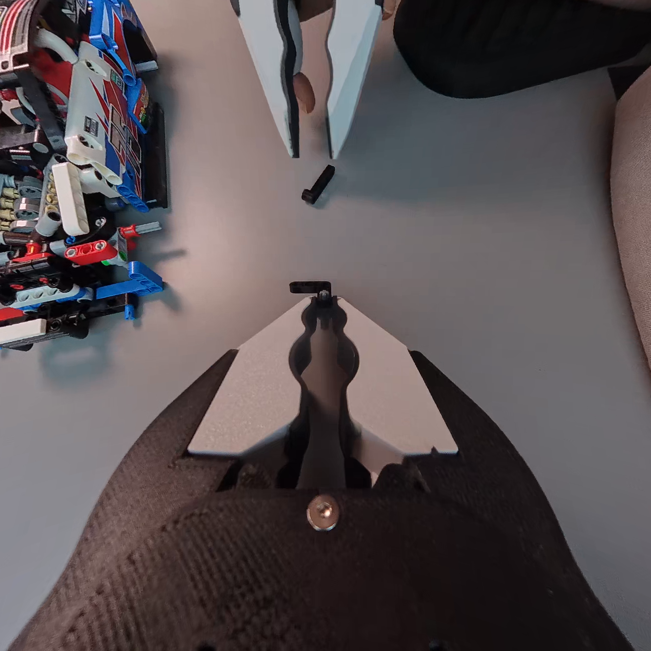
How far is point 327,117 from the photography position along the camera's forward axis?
15.4cm

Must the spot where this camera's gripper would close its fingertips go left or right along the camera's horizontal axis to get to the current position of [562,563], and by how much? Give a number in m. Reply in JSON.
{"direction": "right", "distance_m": 0.041}

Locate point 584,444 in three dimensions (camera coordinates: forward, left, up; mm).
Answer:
(131, -124, -57)

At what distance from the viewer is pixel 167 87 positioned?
22.8 centimetres

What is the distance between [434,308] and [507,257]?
0.056 metres

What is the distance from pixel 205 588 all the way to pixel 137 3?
45.0 centimetres

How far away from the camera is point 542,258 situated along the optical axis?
161mm

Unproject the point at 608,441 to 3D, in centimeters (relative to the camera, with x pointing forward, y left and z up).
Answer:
(13.1, -13.5, -5.5)

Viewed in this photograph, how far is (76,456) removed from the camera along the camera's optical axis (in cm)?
14.4

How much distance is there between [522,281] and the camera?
15.8 centimetres

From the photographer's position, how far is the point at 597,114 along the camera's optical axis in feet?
0.624

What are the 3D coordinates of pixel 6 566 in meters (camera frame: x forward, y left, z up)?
(0.131, 0.153, -0.115)

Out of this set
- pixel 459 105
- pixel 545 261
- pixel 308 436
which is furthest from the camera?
pixel 459 105

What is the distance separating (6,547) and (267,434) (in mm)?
175

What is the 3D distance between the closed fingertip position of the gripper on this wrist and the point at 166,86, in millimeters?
240

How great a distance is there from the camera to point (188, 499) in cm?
5.5

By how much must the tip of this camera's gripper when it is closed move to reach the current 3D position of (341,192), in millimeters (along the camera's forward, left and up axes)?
(33, -11, 76)

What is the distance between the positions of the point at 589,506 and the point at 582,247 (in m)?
0.138

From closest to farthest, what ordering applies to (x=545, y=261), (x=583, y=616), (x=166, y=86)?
(x=583, y=616) → (x=545, y=261) → (x=166, y=86)

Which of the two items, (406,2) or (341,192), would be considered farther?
(406,2)

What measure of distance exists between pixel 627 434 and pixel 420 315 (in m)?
0.110

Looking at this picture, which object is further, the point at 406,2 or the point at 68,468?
the point at 406,2

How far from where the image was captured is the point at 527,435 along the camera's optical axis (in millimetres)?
134

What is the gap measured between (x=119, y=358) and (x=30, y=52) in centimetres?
16.2

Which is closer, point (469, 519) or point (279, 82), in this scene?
point (469, 519)

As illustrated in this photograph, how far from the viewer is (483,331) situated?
0.151 metres

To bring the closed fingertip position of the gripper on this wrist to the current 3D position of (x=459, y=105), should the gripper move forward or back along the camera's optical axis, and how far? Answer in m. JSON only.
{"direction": "forward", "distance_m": 0.049}
